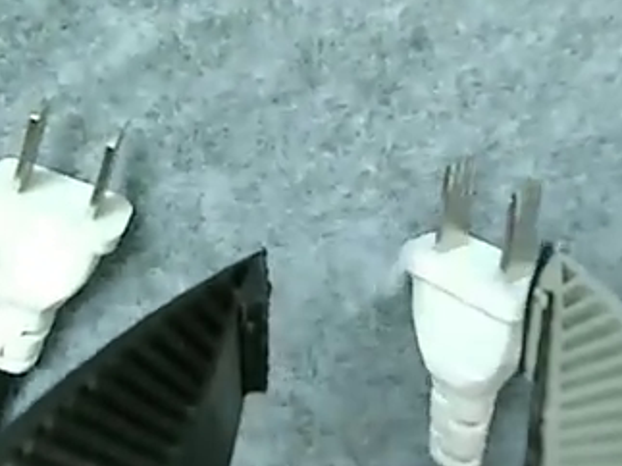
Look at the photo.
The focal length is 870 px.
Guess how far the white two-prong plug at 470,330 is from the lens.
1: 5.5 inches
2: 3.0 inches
1
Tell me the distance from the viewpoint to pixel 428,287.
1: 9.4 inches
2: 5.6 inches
2
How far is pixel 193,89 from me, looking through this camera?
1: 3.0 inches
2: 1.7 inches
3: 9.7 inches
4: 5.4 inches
4
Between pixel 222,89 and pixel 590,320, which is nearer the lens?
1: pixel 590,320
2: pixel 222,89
1
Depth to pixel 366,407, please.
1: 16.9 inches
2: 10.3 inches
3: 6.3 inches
3
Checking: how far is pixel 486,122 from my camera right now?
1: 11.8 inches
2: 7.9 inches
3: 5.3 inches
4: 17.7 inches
3
